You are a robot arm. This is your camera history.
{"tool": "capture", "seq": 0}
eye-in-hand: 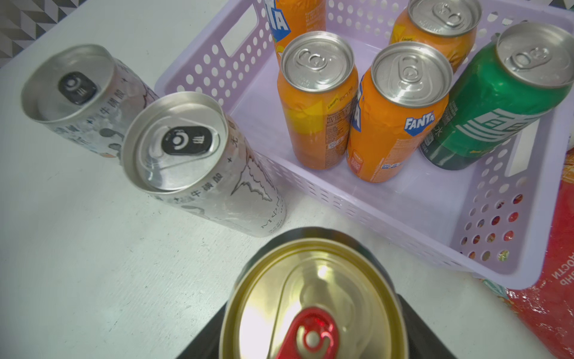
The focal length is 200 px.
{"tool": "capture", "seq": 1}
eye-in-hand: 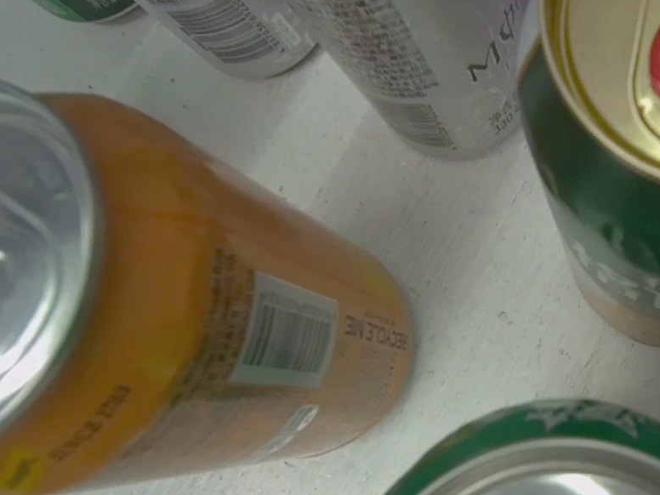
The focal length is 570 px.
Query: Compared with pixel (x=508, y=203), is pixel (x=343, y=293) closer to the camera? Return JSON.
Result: {"value": true}
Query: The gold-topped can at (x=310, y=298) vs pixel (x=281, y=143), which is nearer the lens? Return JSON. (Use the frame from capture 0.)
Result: {"value": "gold-topped can at (x=310, y=298)"}
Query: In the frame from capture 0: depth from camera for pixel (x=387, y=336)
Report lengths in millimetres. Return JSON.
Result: {"value_mm": 62}
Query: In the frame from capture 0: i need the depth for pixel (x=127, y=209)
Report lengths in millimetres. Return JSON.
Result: {"value_mm": 247}
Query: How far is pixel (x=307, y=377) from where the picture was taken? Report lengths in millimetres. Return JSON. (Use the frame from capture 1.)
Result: {"value_mm": 130}
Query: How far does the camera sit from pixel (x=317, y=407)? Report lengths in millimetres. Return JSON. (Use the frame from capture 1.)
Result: {"value_mm": 141}
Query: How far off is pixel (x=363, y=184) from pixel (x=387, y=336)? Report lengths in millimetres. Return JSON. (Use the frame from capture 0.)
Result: {"value_mm": 187}
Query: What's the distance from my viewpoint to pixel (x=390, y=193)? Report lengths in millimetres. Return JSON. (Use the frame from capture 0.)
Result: {"value_mm": 232}
